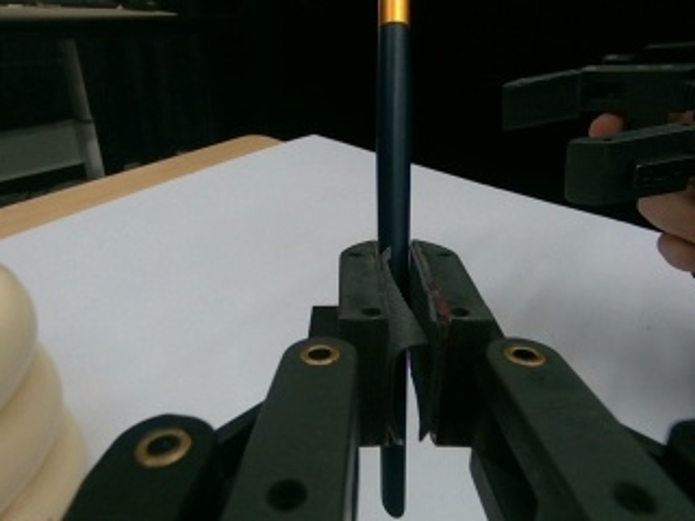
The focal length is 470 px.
Operator: which one closer to camera, the point at (116,220) or the handle seen at (392,131)?
Robot: the handle seen at (392,131)
Operator: Depth reading at the point at (187,87), in centimeters?
Robot: roughly 214.2 cm
Operator: Measure the straight-line distance from the handle seen at (392,131) to the point at (9,87). Use centimeters.
Robot: roughly 172.0 cm
